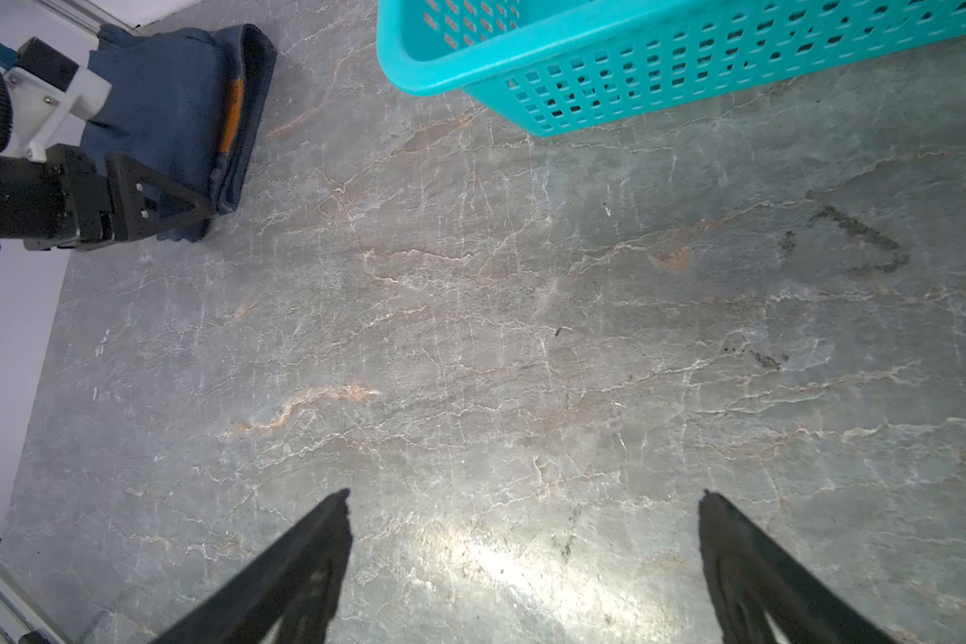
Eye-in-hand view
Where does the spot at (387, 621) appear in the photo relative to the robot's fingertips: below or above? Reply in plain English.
The spot at (387, 621) appears below the robot's fingertips in the photo.
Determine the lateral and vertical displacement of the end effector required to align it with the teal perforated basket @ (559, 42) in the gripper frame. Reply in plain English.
Correction is 0.6 inches right and 4.2 inches up.
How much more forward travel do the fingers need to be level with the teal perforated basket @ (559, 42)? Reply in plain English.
3.6 inches along the approach axis.
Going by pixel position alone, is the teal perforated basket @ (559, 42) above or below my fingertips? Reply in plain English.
In the image, the teal perforated basket @ (559, 42) is above the fingertips.
